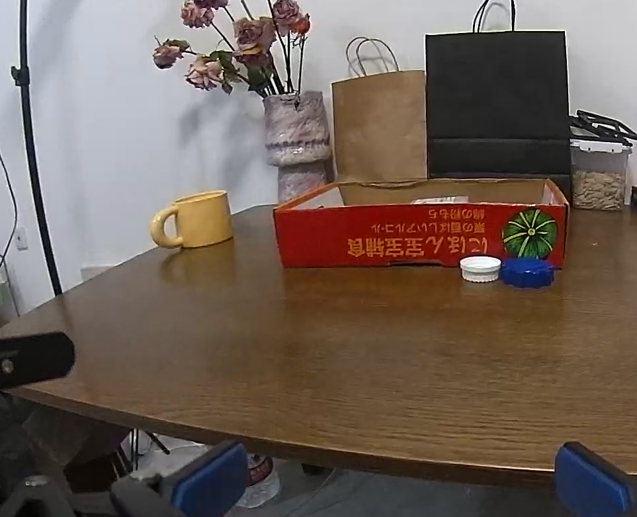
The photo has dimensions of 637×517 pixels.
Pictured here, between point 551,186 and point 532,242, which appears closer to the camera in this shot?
point 532,242

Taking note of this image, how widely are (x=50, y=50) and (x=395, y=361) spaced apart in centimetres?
162.2

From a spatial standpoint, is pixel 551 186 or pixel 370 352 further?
pixel 551 186

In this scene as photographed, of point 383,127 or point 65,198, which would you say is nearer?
point 383,127

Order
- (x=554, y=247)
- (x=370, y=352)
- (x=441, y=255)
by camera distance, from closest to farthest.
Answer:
(x=370, y=352) → (x=554, y=247) → (x=441, y=255)

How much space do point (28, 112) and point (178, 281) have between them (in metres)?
0.746

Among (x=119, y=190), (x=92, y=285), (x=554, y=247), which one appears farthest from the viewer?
(x=119, y=190)

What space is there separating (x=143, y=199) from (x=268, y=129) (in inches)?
21.21

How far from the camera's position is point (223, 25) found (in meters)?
1.082

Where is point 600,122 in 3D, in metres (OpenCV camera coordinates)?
(0.499, -0.268, 0.772)

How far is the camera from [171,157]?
126.0 cm

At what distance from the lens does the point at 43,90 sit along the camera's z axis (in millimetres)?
1422

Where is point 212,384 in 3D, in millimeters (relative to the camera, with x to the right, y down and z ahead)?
(-78, 88, 340)

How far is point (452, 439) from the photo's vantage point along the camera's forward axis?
0.793ft

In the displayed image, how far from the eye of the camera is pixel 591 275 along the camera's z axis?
0.452 metres

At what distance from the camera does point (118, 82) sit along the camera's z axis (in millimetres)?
1275

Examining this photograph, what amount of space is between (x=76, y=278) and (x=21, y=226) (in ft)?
1.202

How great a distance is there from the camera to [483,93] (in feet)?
2.605

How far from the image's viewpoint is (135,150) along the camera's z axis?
1.306 m

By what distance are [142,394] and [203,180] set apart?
3.144 ft

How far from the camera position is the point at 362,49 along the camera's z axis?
971 mm

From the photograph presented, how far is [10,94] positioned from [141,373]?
1687 mm

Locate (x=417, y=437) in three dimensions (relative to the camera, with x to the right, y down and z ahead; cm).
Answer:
(5.2, 9.6, 24.8)
